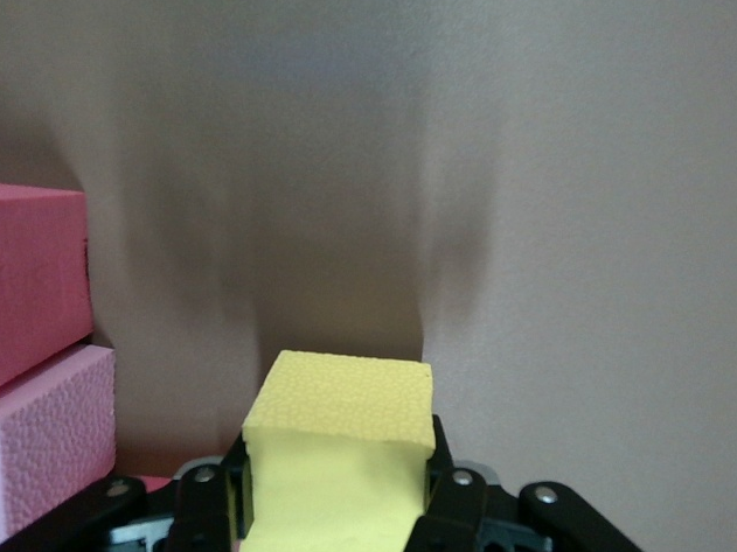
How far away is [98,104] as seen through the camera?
17.1cm

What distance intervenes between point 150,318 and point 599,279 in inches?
7.29

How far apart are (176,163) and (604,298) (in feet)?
0.580

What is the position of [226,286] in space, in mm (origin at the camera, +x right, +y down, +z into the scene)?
(-58, 4, 185)

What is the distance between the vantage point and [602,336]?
0.184 meters

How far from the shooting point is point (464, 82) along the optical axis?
164 mm

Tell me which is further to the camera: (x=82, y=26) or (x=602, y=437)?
(x=602, y=437)

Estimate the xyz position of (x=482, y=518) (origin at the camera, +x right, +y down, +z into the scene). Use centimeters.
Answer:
(2.5, 5.4, 9.8)

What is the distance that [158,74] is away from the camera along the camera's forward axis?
0.168 meters

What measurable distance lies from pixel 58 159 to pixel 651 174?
22.8 cm

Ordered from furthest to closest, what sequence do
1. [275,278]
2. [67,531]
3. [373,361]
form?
1. [275,278]
2. [373,361]
3. [67,531]

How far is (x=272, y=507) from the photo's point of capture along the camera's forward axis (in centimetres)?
12.4

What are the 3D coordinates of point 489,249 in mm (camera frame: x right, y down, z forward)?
(48, -10, 177)

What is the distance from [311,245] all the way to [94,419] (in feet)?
0.379

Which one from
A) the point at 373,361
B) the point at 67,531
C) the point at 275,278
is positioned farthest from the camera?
the point at 275,278

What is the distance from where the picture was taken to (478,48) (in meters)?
0.161

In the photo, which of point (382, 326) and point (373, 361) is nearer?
point (373, 361)

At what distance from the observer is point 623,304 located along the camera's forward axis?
0.180 m

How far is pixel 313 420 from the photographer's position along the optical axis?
0.404 ft

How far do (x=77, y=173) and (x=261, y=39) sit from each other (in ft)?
0.292

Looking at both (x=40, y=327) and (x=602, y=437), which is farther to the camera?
(x=602, y=437)

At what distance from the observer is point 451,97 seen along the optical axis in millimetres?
165

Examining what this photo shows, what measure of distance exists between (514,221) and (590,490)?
0.128m
